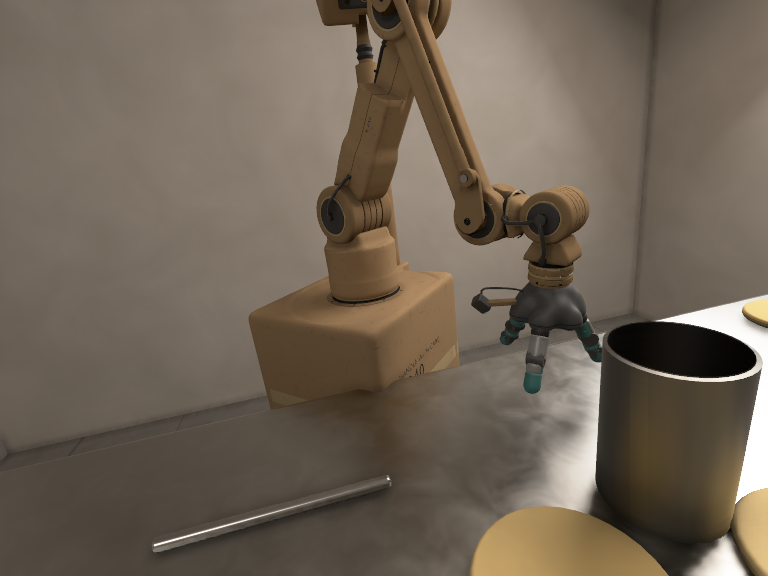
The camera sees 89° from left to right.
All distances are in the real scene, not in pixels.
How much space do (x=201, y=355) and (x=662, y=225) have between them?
270.1cm

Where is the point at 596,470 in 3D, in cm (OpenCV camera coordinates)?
(24.6, 21.1, 45.1)

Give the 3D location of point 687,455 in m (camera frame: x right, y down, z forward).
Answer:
(0.272, 0.150, 0.349)

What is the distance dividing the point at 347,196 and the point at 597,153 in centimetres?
207.3

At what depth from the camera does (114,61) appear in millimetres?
1635

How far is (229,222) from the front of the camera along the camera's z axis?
190.8 cm

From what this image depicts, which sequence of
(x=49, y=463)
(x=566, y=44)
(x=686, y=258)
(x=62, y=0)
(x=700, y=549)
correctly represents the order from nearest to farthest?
1. (x=700, y=549)
2. (x=49, y=463)
3. (x=62, y=0)
4. (x=566, y=44)
5. (x=686, y=258)

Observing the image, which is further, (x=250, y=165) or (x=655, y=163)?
(x=655, y=163)

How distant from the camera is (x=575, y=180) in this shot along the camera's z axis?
88.83 inches

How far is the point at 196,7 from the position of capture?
164.6 centimetres

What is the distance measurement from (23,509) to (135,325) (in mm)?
1604

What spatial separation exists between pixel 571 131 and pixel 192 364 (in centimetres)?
242.2

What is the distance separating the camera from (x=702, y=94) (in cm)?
193.3

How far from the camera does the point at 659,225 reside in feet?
7.54

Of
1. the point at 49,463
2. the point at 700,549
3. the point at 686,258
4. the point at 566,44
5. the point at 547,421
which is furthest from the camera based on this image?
the point at 686,258

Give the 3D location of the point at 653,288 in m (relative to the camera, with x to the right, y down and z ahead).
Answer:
(1.674, 0.003, 2.421)

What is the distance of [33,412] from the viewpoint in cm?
195.1

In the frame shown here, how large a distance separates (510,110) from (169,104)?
65.20 inches

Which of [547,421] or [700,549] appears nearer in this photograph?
[700,549]

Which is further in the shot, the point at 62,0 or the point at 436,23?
the point at 62,0

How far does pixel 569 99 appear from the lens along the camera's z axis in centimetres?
211.5

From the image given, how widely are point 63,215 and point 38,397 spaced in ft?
3.06

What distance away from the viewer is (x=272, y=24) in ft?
5.65
